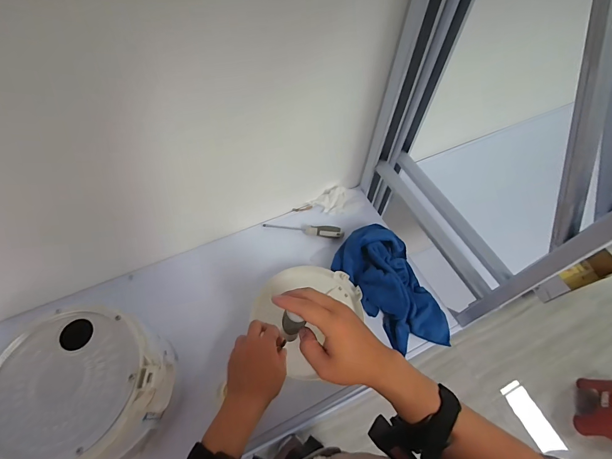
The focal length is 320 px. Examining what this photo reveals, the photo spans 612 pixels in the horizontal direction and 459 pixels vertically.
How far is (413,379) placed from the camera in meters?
0.38

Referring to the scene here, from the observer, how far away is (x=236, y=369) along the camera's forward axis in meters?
0.48

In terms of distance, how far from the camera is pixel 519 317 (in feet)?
5.59

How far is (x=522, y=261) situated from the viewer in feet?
1.88

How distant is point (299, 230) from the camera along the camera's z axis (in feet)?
2.43

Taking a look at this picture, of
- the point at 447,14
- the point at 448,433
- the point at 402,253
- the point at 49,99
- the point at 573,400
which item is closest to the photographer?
the point at 448,433

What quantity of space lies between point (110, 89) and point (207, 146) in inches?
8.04

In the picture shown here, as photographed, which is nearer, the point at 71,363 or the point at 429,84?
the point at 71,363

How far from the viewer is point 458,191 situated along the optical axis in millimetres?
664

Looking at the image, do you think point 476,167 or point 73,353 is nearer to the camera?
point 73,353

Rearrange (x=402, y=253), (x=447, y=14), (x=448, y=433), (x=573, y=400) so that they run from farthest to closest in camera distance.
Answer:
(x=573, y=400) → (x=402, y=253) → (x=447, y=14) → (x=448, y=433)

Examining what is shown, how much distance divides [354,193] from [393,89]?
0.901 ft

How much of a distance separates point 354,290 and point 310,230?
17.9 centimetres

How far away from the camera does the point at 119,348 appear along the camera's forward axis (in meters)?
0.42

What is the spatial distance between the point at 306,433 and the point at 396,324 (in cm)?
96.6

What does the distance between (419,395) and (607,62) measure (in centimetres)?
39.6

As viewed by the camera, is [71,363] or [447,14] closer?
[71,363]

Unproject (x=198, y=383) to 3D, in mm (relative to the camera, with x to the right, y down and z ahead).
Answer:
(-192, 273, 565)

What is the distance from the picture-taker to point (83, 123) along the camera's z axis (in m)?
0.58

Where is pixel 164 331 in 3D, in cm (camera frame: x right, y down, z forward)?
(-27.2, 19.6, 61.2)

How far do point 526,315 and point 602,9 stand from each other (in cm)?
180.4

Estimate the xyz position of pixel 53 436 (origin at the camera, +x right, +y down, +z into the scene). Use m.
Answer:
(-0.295, 0.242, 0.372)

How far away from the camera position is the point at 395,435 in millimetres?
388
